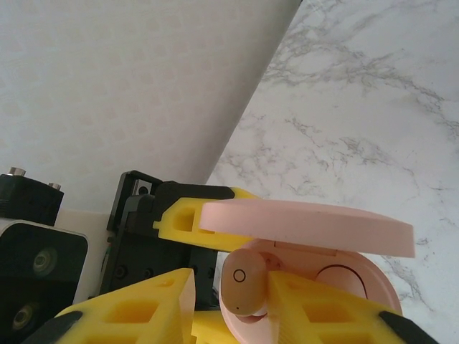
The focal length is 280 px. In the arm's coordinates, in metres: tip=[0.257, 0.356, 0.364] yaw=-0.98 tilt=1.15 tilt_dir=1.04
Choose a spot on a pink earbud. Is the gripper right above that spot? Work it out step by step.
Pink earbud: at (242, 281)
Going straight down, the gripper lands at: (230, 281)
Error right in the picture ≈ 0.009 m
Error up in the picture ≈ -0.001 m
Picture right, in the arm's axes = (cos(yaw), sin(yaw)) = (cos(-0.98), sin(-0.98)) = (0.557, -0.830)
Picture up, in the arm's axes = (-sin(yaw), cos(yaw)) = (0.830, 0.557)
Move = error right · picture right + error up · picture up = 0.009 · (0.557, -0.830) + (-0.001) · (0.830, 0.557) = (0.004, -0.008) m
Goal = tip + move = (0.257, 0.356) + (0.004, -0.008) = (0.261, 0.348) m
Distance to move = √(0.004² + (-0.008)²) = 0.009 m
Lined up (within 0.02 m)? 0.009 < 0.02, so yes
